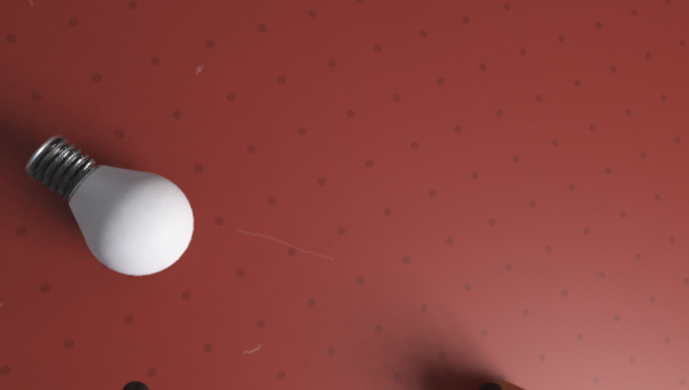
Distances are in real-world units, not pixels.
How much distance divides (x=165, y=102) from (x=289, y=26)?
2.27 inches

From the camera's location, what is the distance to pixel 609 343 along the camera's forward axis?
256 millimetres

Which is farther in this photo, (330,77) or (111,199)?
(330,77)

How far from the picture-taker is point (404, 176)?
23.5 cm

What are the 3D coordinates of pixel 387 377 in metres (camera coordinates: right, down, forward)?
(0.018, 0.075, 0.228)

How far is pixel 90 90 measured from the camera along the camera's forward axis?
20.6cm

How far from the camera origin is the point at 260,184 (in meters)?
0.220

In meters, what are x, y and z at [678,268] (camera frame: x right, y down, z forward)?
(0.160, 0.035, 0.269)

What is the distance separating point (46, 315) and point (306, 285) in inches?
3.68

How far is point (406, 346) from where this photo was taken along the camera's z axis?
23.1 centimetres

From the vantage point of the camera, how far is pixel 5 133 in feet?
0.649

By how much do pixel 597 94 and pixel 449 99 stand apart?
75 mm

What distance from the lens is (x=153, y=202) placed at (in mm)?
178

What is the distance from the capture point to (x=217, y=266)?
21.4cm

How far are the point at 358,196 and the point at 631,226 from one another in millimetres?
134
